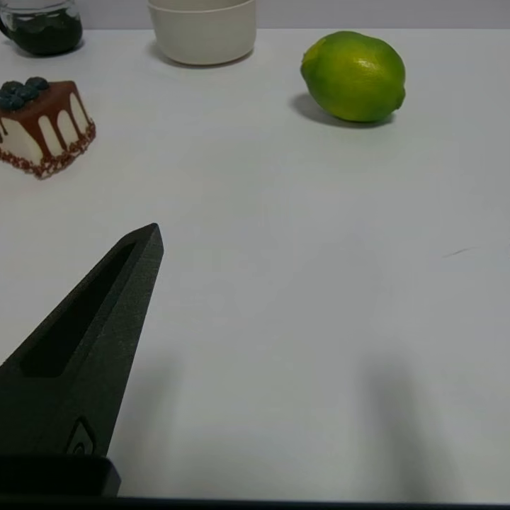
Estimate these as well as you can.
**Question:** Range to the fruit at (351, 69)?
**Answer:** 347 mm.

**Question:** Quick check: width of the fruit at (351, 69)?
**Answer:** 81 mm.

